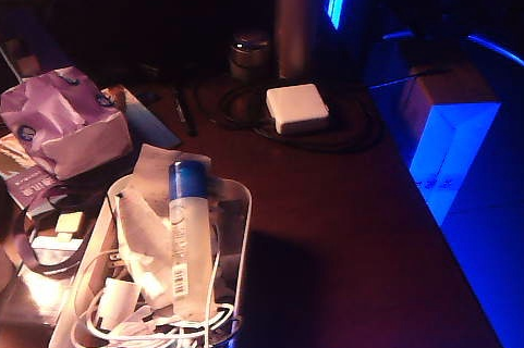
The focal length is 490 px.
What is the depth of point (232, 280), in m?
0.499
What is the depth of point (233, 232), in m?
0.527
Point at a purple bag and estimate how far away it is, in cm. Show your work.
Pixel: (69, 126)
Opposite edges: (42, 75), (89, 169)
Size in pixels = √((89 − 42)² + (169 − 75)²) = 105 px
Actual size ≈ 13.2 cm
Depth = focal length × actual size ÷ size in pixels = 490 × 13.2 ÷ 105 = 61.6 cm
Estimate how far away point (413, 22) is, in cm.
205.6
